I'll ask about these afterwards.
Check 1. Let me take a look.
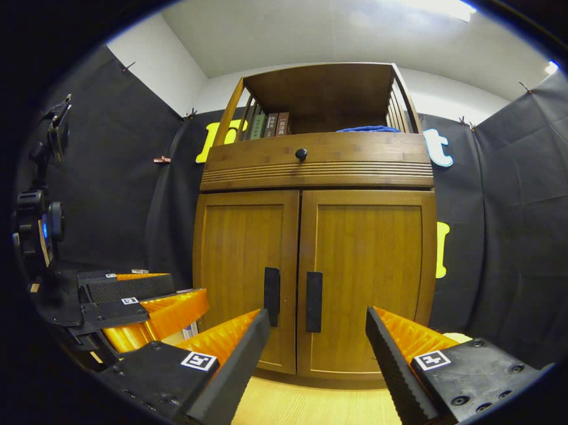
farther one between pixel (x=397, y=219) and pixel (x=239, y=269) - Pixel (x=239, y=269).
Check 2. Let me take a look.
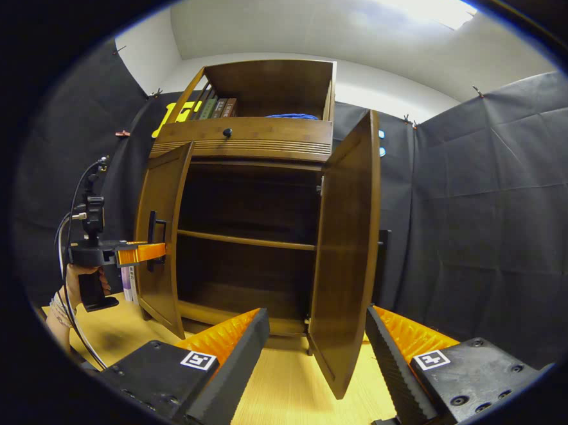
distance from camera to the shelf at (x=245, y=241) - 52.1 centimetres.
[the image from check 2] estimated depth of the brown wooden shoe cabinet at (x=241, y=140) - 53.5 centimetres.
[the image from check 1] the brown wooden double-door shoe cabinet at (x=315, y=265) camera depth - 39.1 centimetres.
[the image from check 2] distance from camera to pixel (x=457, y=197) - 71.9 centimetres.
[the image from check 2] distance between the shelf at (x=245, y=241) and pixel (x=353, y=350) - 39.0 centimetres.
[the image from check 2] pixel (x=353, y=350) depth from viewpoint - 19.8 centimetres.
